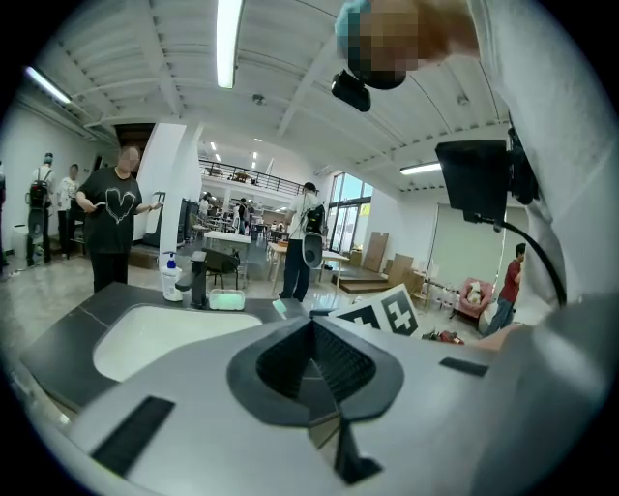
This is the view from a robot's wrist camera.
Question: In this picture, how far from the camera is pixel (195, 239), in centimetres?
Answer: 262.6 centimetres

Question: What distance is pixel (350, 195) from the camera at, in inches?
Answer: 173.0 inches

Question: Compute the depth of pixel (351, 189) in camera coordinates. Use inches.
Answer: 171.4 inches

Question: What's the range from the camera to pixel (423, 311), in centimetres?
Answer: 228.5 centimetres

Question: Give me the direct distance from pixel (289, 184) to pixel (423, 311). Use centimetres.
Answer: 466.8 centimetres

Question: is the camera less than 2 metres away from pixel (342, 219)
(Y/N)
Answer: N

